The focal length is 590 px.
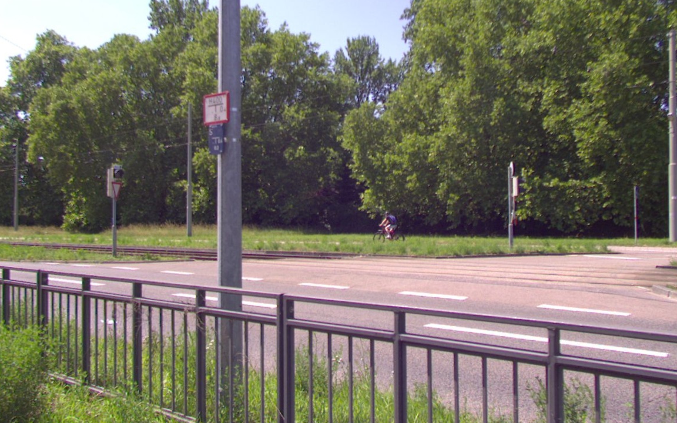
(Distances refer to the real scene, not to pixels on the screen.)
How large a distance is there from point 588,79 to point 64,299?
113 feet

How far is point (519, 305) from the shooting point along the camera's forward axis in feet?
34.3

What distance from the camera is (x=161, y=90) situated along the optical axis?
6730 centimetres

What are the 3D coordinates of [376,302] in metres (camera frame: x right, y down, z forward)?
(0.73, 1.67, 11.12)

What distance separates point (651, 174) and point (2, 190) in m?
71.2

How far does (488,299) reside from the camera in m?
11.2

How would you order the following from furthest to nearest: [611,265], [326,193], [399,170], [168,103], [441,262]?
[326,193] > [168,103] > [399,170] > [441,262] > [611,265]

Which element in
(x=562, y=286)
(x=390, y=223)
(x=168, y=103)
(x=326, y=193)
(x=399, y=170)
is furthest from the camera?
(x=326, y=193)

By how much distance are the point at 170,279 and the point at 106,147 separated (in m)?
48.9

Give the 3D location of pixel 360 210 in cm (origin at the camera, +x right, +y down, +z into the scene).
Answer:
(226, -17, 5985)

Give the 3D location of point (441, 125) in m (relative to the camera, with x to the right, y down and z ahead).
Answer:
(8.56, -6.96, 48.94)

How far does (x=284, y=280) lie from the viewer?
49.5 feet

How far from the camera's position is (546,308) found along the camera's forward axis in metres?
10.1

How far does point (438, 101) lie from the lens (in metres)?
51.4

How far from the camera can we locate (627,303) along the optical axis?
10627 millimetres

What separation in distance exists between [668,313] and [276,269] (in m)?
10.9

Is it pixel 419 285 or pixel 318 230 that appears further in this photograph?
pixel 318 230

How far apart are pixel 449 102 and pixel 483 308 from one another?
33.1m

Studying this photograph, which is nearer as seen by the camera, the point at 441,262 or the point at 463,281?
the point at 463,281

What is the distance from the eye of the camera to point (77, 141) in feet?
192

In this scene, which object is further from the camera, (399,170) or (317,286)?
(399,170)

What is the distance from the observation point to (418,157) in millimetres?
43877

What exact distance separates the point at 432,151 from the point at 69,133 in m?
37.4
